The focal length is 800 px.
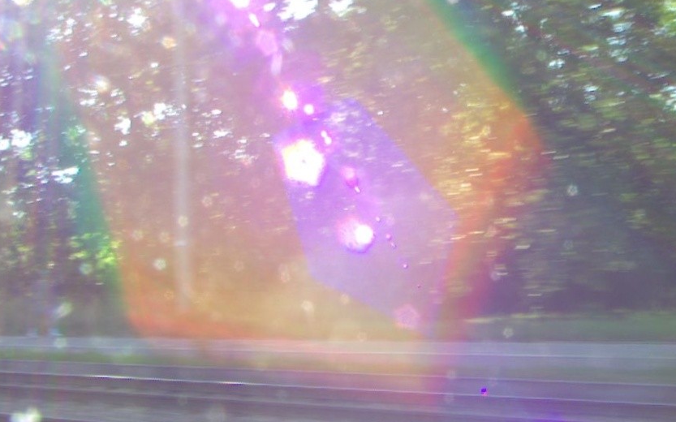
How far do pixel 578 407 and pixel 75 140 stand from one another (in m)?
30.0

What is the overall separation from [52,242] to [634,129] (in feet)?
70.2

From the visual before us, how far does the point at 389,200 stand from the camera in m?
26.2

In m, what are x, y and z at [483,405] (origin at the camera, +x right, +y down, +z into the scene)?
(1.70, 2.17, 9.03)

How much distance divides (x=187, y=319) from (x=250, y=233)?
1217 centimetres

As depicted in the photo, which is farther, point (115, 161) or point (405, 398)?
point (115, 161)

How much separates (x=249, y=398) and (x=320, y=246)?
54.6 feet

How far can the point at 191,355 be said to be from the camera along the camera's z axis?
1513 cm

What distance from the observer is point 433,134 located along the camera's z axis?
68.0ft

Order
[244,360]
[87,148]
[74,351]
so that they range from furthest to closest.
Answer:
1. [87,148]
2. [74,351]
3. [244,360]

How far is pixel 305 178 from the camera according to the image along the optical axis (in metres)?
29.0

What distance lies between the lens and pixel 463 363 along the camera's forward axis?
10.9 meters

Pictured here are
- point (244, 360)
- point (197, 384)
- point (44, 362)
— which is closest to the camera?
point (197, 384)

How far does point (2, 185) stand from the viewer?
101ft

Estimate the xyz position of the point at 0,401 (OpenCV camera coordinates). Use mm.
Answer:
(-4394, 2416, 10792)

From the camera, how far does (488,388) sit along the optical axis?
986 cm

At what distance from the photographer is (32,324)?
21.8 m

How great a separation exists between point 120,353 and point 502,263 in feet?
74.5

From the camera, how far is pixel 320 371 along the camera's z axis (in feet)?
37.9

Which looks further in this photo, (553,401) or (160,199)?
(160,199)

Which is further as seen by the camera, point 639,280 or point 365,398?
point 639,280

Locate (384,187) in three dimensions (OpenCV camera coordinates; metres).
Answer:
(1.65, -0.75, 27.73)

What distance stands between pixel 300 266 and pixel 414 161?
611cm
